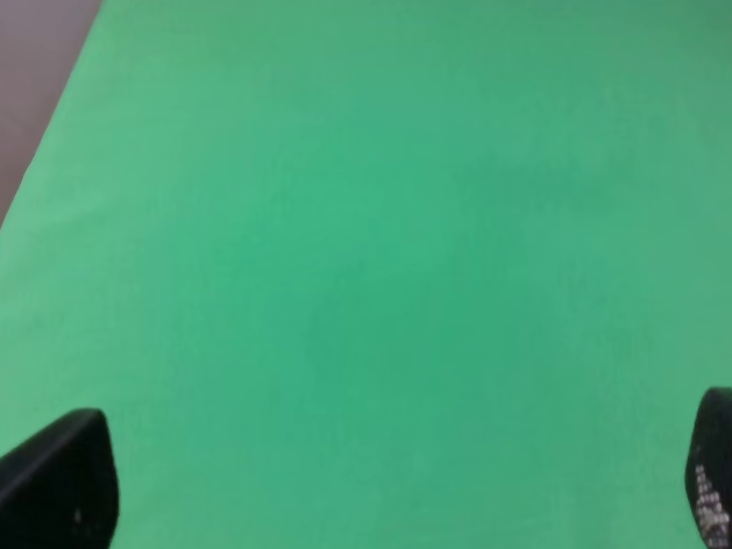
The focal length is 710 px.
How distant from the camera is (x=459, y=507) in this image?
0.354 metres

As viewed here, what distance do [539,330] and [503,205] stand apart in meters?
0.101

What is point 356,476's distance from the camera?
36.5 centimetres

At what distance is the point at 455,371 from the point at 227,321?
0.139 m

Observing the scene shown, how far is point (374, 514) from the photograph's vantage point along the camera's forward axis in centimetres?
35.2

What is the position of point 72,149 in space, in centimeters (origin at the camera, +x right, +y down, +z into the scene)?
(-21.4, -9.1, 52.1)

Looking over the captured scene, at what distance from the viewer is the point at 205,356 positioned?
0.410 meters

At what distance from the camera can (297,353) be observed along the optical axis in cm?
41.0

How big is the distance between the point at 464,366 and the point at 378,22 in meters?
0.332

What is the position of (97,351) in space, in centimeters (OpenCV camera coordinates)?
(-15.6, 4.5, 41.4)

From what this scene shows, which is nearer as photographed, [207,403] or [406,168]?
[207,403]

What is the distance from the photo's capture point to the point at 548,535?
34.5 centimetres

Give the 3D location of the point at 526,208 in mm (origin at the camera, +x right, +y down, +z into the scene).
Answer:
(107, -44, 474)

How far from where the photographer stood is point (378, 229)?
466 millimetres

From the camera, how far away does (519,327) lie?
41.7 cm

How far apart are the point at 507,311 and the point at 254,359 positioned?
0.153 meters

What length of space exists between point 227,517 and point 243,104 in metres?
0.317

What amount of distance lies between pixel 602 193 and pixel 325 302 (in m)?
0.203

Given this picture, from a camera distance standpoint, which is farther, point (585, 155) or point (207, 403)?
point (585, 155)

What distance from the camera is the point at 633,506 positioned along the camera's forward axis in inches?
13.87

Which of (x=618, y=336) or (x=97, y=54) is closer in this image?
(x=618, y=336)
